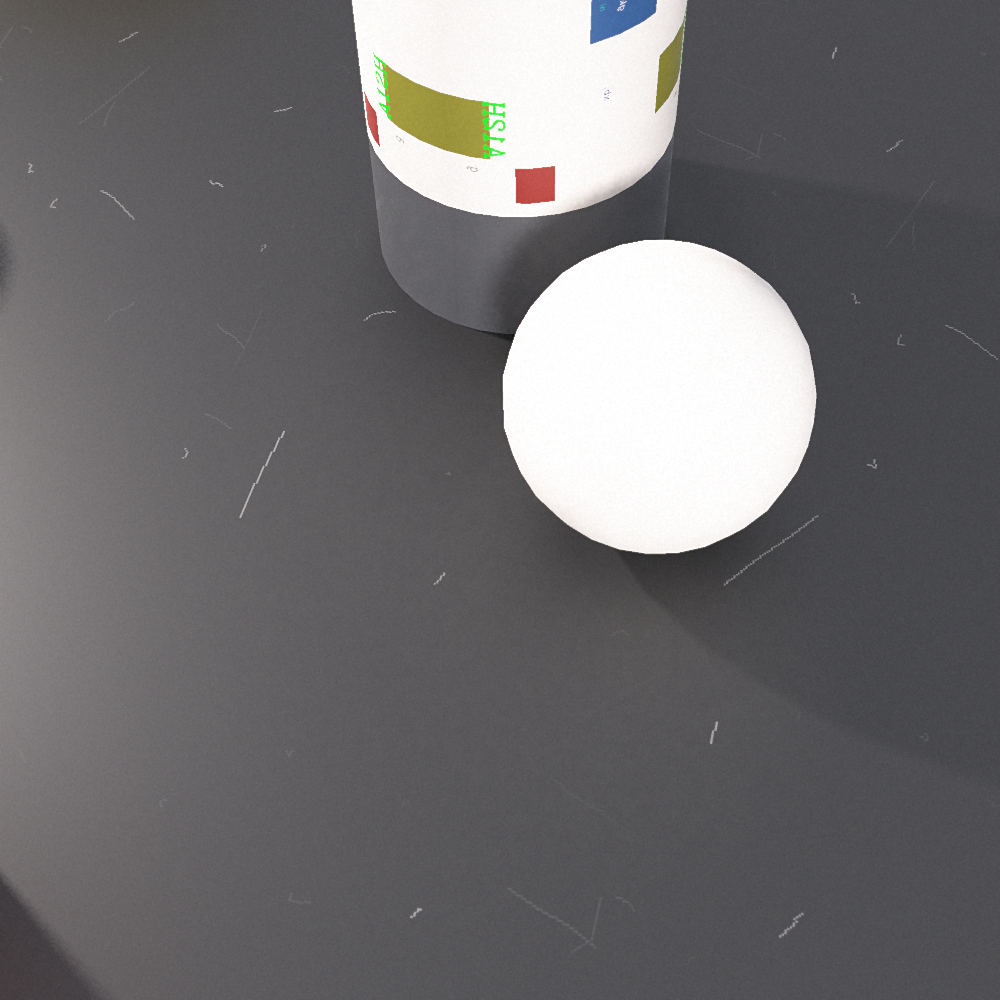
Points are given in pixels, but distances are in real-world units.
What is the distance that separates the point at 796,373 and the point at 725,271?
0.082ft

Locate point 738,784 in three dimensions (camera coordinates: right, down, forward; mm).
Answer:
(49, 58, 305)

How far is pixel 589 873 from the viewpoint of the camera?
29.5 centimetres

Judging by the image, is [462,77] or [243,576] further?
[243,576]

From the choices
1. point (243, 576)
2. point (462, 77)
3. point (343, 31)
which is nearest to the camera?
point (462, 77)

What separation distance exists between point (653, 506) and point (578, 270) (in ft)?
0.171

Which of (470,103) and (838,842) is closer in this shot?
(838,842)

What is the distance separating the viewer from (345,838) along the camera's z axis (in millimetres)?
300

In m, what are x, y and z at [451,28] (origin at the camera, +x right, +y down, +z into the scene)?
(-0.010, -0.097, 0.308)

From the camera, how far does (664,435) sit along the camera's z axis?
290 millimetres

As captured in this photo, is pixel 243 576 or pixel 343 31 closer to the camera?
pixel 243 576

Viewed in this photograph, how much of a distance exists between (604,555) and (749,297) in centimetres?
7.1

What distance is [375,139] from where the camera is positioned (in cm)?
35.6

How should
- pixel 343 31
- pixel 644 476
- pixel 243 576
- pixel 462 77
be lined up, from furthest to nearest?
pixel 343 31 > pixel 243 576 > pixel 462 77 > pixel 644 476

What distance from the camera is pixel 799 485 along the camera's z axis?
0.349 metres

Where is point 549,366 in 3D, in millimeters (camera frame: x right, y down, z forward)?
(10, -27, 300)

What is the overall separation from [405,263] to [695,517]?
0.387ft

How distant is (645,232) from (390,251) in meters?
0.065

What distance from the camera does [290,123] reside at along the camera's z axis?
0.428m

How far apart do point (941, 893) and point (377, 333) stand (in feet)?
0.619

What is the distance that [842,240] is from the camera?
0.396 metres

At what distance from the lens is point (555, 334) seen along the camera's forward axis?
0.986ft

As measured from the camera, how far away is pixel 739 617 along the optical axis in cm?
32.9
